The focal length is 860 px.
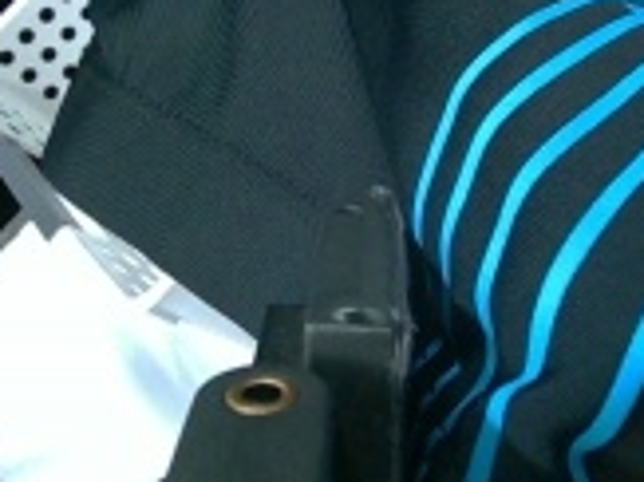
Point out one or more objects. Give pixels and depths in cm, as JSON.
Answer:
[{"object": "blue-striped fabric", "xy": [642, 116], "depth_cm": 9.2}]

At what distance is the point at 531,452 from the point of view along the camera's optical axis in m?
0.082

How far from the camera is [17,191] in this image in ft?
1.217

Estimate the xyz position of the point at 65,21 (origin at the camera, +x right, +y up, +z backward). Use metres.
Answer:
(-0.131, 0.113, -0.444)

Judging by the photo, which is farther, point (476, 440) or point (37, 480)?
point (37, 480)

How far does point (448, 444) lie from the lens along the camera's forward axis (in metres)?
0.088

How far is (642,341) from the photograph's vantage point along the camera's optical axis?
80 mm

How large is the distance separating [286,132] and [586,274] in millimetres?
77

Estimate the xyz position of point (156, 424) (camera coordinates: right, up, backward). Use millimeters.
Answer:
(-73, -82, -394)

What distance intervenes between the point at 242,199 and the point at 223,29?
3.3 centimetres

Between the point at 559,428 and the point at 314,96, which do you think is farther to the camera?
the point at 314,96

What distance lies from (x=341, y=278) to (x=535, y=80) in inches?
1.67

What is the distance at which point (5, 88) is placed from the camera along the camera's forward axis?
0.444 metres

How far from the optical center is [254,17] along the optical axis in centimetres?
16.1

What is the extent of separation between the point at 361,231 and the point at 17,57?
390 millimetres

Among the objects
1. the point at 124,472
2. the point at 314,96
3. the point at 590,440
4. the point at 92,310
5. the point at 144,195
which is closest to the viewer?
the point at 590,440

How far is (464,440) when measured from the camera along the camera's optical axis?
8.7 centimetres

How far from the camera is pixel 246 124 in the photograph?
15.9cm
